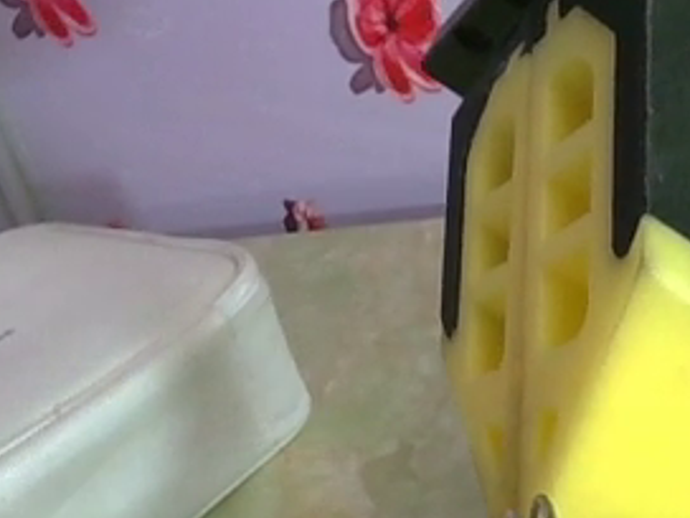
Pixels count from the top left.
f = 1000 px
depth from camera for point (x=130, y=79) 0.828 m
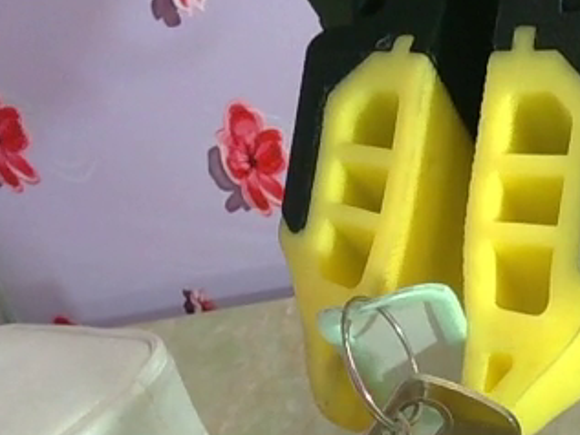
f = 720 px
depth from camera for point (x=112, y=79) 0.760 m
